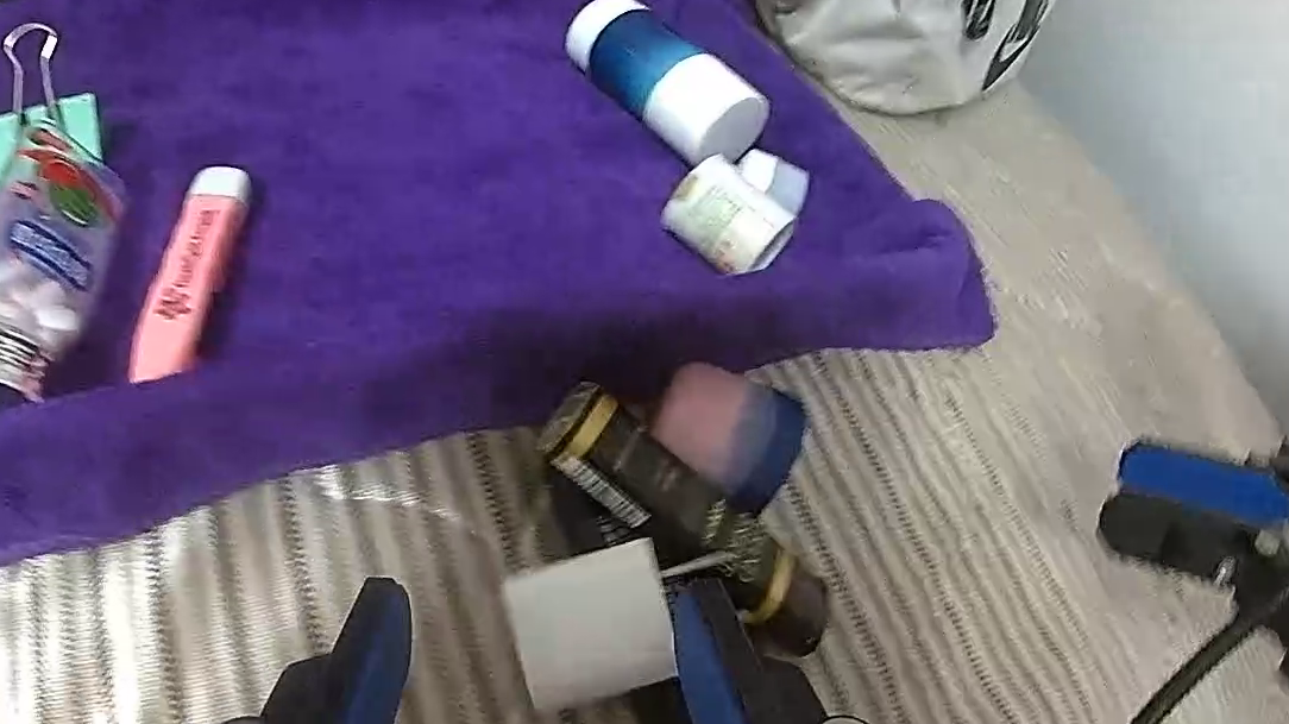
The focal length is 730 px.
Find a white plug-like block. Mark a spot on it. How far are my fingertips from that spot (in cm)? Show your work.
Where the fingertips would meet: at (541, 601), depth ≈ 13.1 cm
White plug-like block: at (590, 627), depth ≈ 12.8 cm
Forward = object depth − fingertip depth = 12.8 − 13.1 = -0.3 cm
Right of the fingertips ≈ 0.9 cm
Down from the fingertips ≈ 0.4 cm
Straight-line distance = √(forward² + right² + down²) = √((-0.3)² + 0.9² + 0.4²) = 1.0 cm
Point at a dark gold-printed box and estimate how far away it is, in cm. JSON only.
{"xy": [674, 499], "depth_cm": 15.3}
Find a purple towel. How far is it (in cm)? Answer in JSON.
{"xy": [378, 155], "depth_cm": 21.9}
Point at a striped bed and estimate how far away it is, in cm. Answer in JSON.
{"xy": [970, 421], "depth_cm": 21.6}
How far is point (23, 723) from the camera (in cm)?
11.5
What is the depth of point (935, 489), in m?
0.20
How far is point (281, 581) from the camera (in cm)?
14.8
